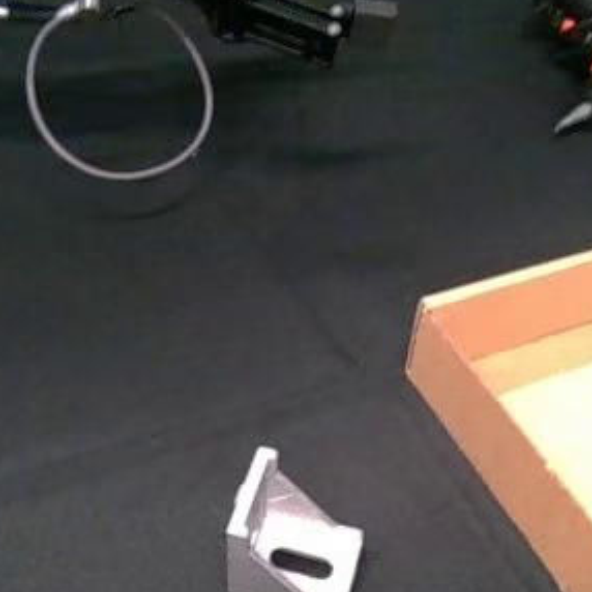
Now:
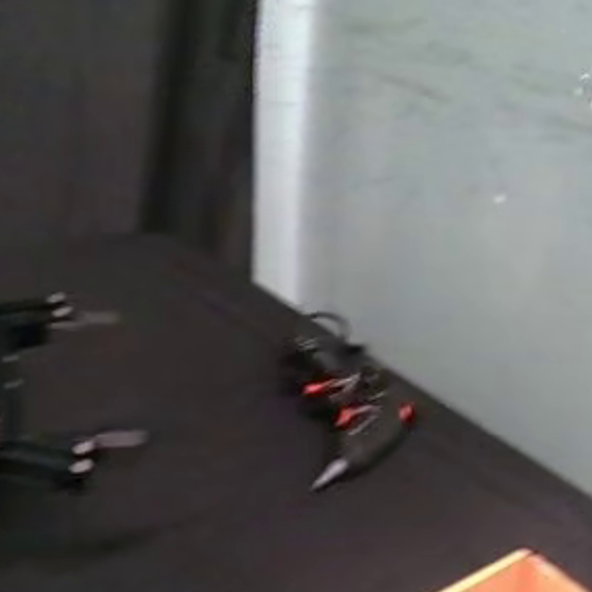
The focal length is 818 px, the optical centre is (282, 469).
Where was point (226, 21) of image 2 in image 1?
out of view
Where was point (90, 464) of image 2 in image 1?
[341, 31]
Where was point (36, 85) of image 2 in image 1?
out of view
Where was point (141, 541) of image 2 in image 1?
[369, 158]
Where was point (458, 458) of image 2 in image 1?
out of view
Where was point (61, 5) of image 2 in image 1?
out of view
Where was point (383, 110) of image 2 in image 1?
out of view
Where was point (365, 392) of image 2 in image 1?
out of view
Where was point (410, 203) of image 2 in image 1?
out of view
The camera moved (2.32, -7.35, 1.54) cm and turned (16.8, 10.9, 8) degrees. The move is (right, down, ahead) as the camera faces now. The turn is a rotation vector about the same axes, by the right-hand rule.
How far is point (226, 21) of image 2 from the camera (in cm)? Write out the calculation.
Match in image 1: out of view, so can't triangulate
Depth ≈ 90.1 cm
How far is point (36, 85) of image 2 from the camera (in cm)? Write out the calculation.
Match in image 1: out of view, so can't triangulate
Depth ≈ 80.5 cm
